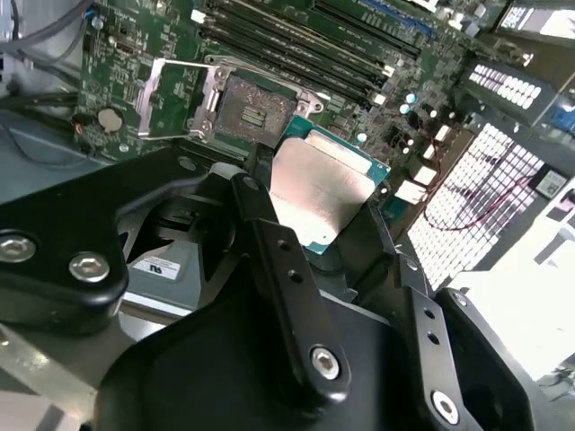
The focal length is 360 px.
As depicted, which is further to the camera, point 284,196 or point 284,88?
point 284,88

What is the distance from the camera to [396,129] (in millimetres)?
309

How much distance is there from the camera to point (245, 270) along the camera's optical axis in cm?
8.8

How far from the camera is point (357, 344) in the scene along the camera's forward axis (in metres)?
0.079

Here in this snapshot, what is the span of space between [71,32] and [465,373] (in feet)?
1.142

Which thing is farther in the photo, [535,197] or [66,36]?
[66,36]

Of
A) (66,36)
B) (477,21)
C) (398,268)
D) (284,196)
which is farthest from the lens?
(66,36)

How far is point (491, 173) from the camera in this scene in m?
0.243

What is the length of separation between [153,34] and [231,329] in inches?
10.89

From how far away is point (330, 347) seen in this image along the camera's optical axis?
6.6cm

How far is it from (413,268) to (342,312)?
0.144 ft

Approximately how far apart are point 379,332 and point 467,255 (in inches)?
7.14

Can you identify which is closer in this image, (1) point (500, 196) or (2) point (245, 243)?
(2) point (245, 243)

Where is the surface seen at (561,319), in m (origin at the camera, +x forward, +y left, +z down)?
(0.462, -0.361, 0.139)

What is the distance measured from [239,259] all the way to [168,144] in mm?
257

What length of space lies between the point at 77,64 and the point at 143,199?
28.4 cm

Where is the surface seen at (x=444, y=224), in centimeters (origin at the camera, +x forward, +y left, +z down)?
(27.5, -12.2, 0.8)

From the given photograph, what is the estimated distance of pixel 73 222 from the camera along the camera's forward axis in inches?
2.72

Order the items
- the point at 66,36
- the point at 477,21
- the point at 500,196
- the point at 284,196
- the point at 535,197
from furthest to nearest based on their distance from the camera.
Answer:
the point at 66,36 → the point at 477,21 → the point at 500,196 → the point at 535,197 → the point at 284,196

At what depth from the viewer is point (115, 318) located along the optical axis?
0.068m

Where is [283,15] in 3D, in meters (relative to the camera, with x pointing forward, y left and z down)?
(0.264, 0.002, -0.148)

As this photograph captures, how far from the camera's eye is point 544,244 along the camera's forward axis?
188 mm

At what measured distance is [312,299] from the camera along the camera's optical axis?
7.5 cm
